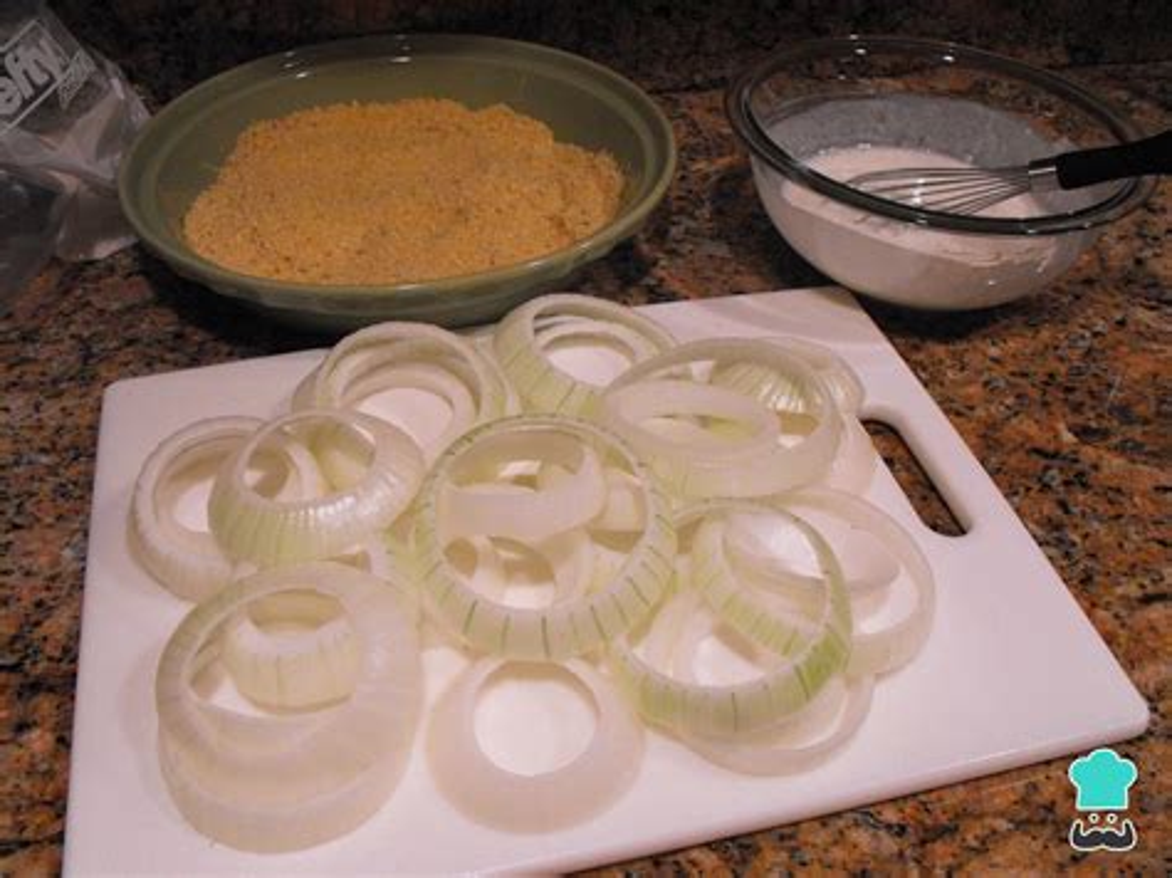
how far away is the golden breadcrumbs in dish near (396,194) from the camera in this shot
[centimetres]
The depth is 76.8cm.
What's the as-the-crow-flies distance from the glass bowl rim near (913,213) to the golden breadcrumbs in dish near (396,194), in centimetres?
They're about 24.1cm apart.
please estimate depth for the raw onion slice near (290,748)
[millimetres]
It's 567mm away.
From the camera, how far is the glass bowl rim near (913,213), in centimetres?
Somewhere near 69.7cm.
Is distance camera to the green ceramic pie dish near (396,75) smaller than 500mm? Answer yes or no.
no
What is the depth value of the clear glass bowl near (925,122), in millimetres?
Approximately 808mm.
